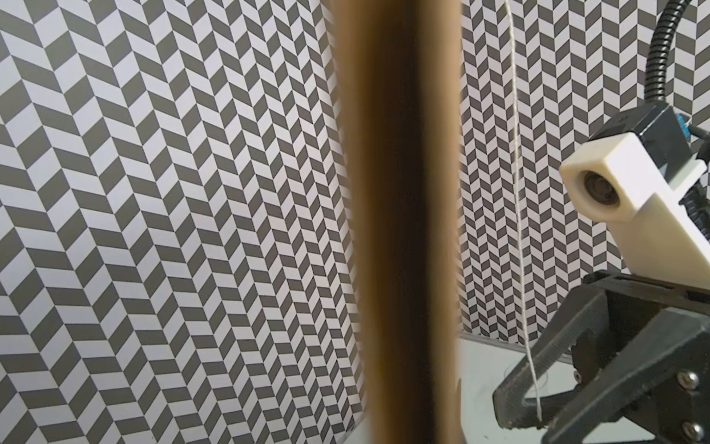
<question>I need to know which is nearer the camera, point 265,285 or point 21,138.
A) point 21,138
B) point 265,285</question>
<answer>A</answer>
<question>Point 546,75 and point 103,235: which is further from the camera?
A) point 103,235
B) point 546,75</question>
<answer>B</answer>
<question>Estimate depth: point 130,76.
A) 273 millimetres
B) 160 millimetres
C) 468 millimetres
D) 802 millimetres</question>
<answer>C</answer>
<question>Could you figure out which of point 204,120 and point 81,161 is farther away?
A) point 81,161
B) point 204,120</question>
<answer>B</answer>
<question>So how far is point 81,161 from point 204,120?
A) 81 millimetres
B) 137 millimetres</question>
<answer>B</answer>
